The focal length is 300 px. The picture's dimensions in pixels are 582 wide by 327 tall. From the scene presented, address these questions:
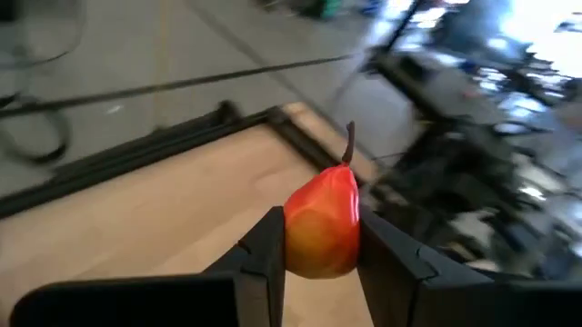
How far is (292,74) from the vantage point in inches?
120.96

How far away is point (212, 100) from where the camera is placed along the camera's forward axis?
218.9 centimetres

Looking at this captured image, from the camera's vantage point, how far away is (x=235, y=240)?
471 mm

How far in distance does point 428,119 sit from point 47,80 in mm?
2009

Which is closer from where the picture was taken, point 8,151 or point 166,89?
point 8,151

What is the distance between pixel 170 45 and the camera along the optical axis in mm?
2479

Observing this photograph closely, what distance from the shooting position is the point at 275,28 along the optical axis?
12.523 ft

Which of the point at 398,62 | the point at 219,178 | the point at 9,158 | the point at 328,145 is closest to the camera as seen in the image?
the point at 219,178

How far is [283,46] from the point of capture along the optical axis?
3491 millimetres

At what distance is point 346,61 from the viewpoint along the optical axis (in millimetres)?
4049

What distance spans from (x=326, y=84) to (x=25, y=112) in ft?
8.425

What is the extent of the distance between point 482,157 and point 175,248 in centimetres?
44.8

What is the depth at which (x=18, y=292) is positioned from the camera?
12.41 inches

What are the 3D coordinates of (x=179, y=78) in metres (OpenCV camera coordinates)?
(-0.857, -0.664, 2.208)

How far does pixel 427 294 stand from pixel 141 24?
3.055 meters

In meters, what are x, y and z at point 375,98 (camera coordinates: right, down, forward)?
(0.990, -0.825, 3.561)

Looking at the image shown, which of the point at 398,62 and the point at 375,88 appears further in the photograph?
the point at 375,88
